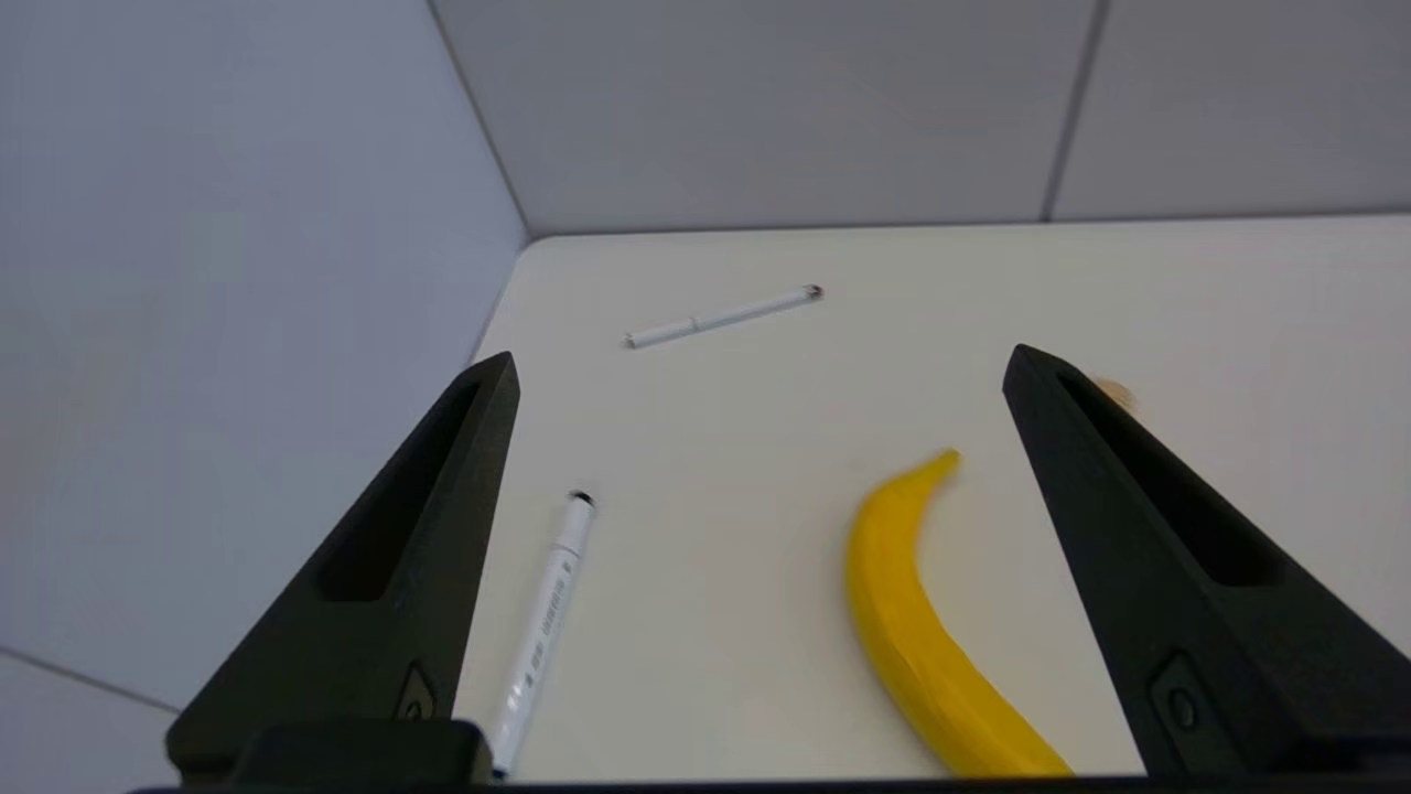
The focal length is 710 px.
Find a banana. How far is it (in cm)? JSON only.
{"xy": [982, 737], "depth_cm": 29.0}
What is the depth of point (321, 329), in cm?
38.4
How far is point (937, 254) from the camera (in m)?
0.52
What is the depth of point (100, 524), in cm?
28.2
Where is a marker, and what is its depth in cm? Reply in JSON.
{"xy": [698, 323], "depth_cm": 50.4}
